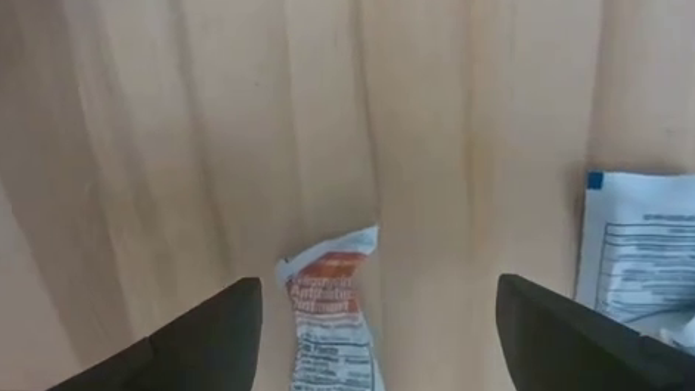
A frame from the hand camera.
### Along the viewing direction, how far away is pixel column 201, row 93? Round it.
4 inches, roughly.

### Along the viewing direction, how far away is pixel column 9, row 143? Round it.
4 inches, roughly.

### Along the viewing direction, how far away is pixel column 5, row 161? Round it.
4 inches, roughly.

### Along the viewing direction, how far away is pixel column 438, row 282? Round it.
5 inches, roughly.

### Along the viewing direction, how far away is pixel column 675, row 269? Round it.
5 inches, roughly.

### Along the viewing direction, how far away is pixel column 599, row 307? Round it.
5 inches, roughly.

